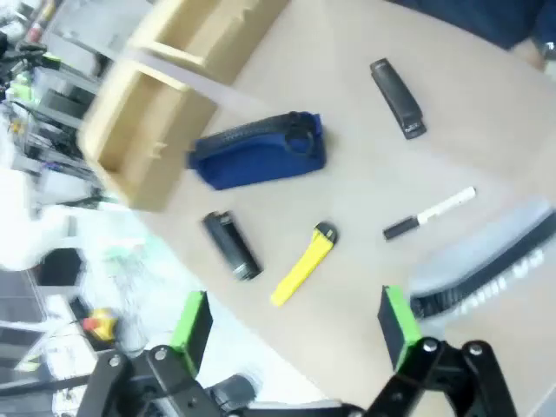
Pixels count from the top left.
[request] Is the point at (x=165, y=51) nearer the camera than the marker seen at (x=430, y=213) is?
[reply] No.
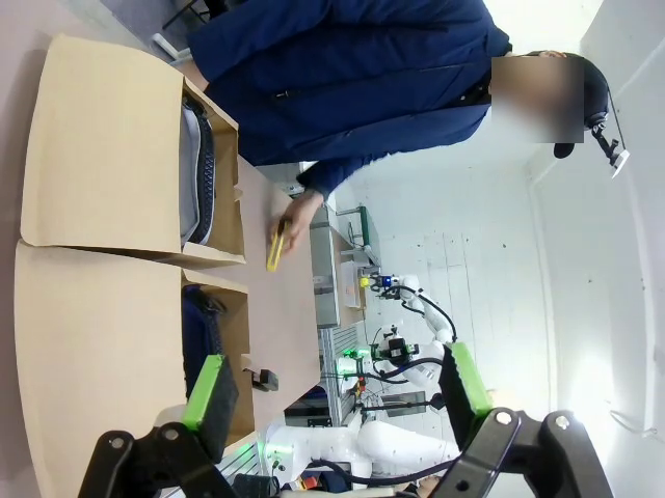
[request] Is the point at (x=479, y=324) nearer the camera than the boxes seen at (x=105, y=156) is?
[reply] No.
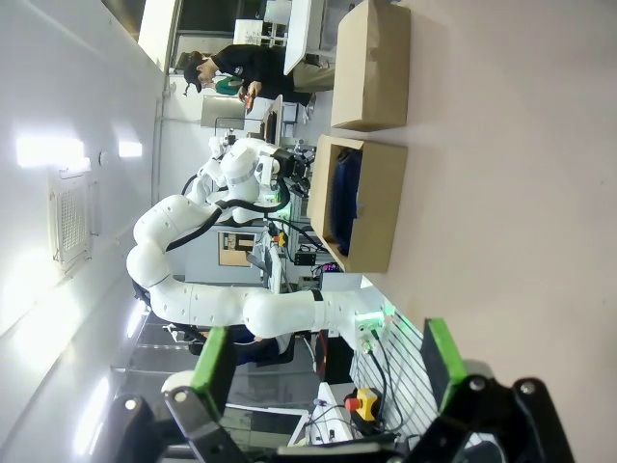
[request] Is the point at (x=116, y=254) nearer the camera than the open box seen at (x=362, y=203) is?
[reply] No.
